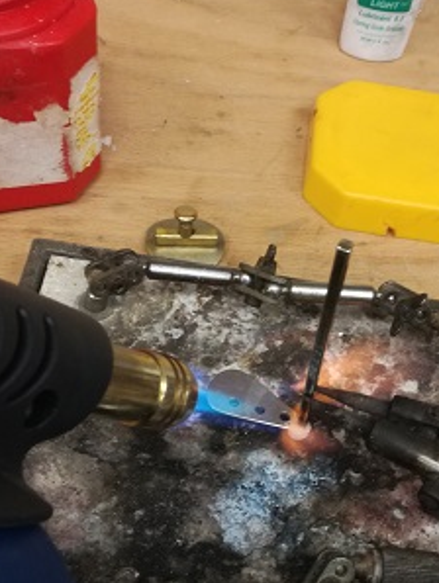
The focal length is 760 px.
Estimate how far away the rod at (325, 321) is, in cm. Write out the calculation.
Edge pixels: (346, 240), (303, 422)
True size parallel to the image plane ≈ 5.7 cm
Size in the image = sqrt((346 - 303)^2 + (422 - 240)^2) = 187 px
Distance = focal length * true size / size in the image = 760 * 5.7 / 187 = 23.2 cm
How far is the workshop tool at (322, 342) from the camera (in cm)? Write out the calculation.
Edge pixels: (346, 239), (303, 423)
True size parallel to the image plane ≈ 5.7 cm
Size in the image = sqrt((346 - 303)^2 + (423 - 239)^2) = 189 px
Distance = focal length * true size / size in the image = 760 * 5.7 / 189 = 22.9 cm
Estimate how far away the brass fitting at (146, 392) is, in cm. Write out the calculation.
Edge pixels: (110, 377), (195, 401)
True size parallel to the image plane ≈ 2.6 cm
Size in the image = sqrt((195 - 110)^2 + (401 - 377)^2) = 88 px
Distance = focal length * true size / size in the image = 760 * 2.6 / 88 = 22.5 cm
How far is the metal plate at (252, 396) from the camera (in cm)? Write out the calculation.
Edge pixels: (202, 385), (291, 417)
True size parallel to the image plane ≈ 3.3 cm
Size in the image = sqrt((291 - 202)^2 + (417 - 385)^2) = 95 px
Distance = focal length * true size / size in the image = 760 * 3.3 / 95 = 26.4 cm
